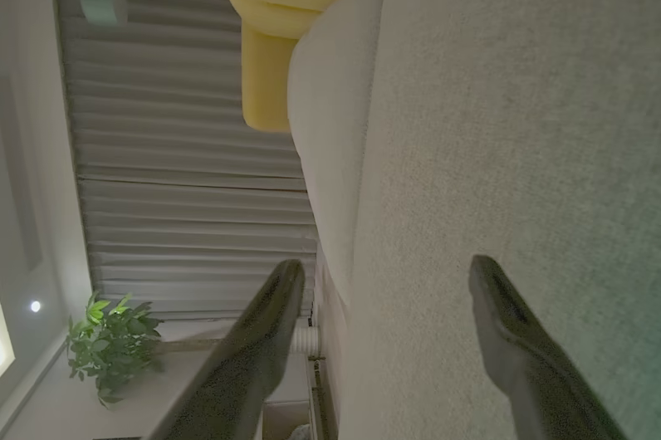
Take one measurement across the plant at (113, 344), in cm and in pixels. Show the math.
True span ≈ 64.6 cm
Edges: (86, 307), (136, 374)
Apparent span = √((136 − 86)² + (374 − 307)²) = 84 px
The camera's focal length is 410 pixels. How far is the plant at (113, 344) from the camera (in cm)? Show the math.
Distance = focal length × true span / apparent span = 410 × 64.6 / 84 = 315.3 cm
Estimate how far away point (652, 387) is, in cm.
10.1
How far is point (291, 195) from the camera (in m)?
3.790
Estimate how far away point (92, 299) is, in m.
3.708
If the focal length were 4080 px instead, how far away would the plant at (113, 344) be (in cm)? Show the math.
Distance = focal length × true span / apparent span = 4080 × 64.6 / 84 = 3137.7 cm
